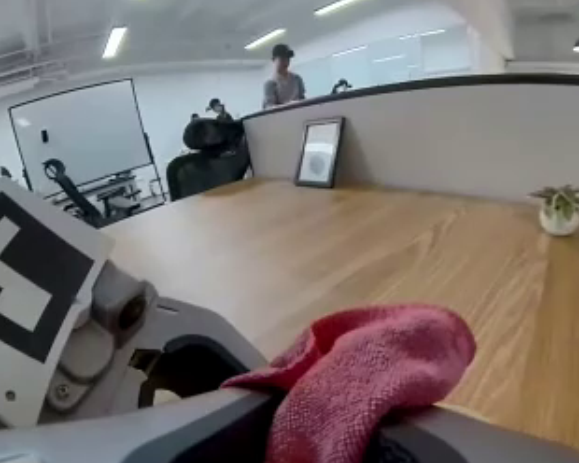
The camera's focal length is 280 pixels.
What's the camera depth reading for the spot at pixel (x=281, y=454)? Answer in cm.
7.4 centimetres
Please give distance of the spot at pixel (x=234, y=236) from the pink cloth at (x=338, y=396). Answer in cm.
50.4 centimetres
What is the true 3D distance from the spot at pixel (x=338, y=329) to the spot at pixel (x=281, y=454)? Answer in cm.
4.8 centimetres
